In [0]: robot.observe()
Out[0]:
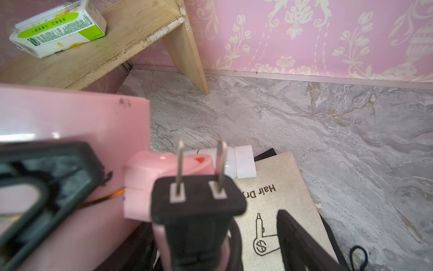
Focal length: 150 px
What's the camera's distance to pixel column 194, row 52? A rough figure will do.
Around 35 cm

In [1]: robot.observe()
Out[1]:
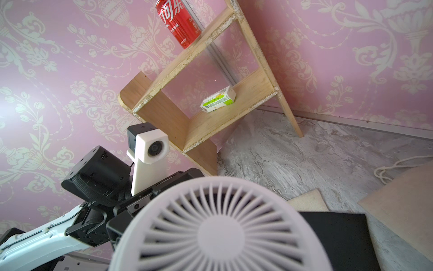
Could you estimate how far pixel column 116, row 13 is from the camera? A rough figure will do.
Around 53 cm

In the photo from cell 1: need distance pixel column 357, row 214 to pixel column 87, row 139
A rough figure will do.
Around 86 cm

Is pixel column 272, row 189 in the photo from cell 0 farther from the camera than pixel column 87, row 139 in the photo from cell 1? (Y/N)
N

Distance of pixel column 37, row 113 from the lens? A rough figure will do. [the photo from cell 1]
Around 50 cm

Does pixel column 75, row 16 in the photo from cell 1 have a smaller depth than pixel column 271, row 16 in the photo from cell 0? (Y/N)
N

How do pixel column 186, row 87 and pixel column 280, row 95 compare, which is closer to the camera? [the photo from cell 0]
Pixel column 280, row 95

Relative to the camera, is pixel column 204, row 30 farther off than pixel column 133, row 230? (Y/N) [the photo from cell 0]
Y

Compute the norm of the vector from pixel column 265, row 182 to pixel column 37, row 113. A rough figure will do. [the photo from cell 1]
Around 80 cm

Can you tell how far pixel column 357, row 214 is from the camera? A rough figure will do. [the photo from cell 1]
Around 33 cm

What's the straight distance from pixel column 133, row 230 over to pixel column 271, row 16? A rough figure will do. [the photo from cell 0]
Around 45 cm

